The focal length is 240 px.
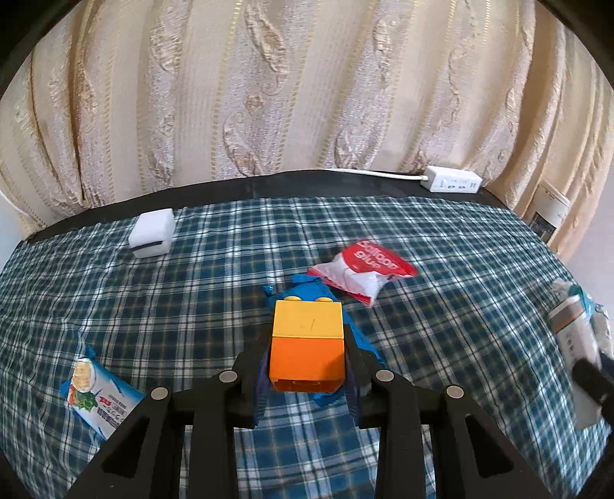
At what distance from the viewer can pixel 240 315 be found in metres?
0.178

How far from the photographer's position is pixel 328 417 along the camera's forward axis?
0.419 ft

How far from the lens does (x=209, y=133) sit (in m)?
0.274

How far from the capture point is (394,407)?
6.2cm

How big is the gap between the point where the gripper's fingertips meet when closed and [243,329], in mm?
63

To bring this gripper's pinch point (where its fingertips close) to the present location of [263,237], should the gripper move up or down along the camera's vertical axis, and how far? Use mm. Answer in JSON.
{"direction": "up", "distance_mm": 69}

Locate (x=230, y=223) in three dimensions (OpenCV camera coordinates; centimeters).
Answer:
(-9.2, -5.4, 26.3)

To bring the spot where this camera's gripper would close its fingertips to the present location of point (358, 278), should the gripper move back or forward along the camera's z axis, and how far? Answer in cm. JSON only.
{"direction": "forward", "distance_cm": 5.1}

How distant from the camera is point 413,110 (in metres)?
0.304

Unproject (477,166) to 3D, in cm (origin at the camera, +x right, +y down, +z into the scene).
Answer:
(39.2, -23.8, 40.6)

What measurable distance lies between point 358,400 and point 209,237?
0.228 meters

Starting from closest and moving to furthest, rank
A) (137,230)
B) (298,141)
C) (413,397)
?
(413,397) → (137,230) → (298,141)

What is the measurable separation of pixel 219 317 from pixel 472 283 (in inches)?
10.33

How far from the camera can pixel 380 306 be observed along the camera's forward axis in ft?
0.637

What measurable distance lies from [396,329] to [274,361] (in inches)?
4.73

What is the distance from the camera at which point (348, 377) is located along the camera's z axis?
0.293ft

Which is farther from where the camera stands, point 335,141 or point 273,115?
point 335,141

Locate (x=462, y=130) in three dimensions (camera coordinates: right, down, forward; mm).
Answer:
(306, -278, 338)

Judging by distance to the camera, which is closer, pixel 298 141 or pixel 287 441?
pixel 287 441

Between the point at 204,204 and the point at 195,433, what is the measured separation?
0.971ft

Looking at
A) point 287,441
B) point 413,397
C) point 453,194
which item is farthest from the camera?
point 453,194

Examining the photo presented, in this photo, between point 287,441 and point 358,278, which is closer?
point 287,441

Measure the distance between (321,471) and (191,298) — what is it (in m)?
0.165

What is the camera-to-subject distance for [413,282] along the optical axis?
21.7 cm

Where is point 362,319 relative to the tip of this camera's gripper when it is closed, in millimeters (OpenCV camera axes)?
(43, 5, 53)

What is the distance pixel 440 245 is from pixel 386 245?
0.082 m

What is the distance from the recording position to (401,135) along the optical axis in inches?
13.43
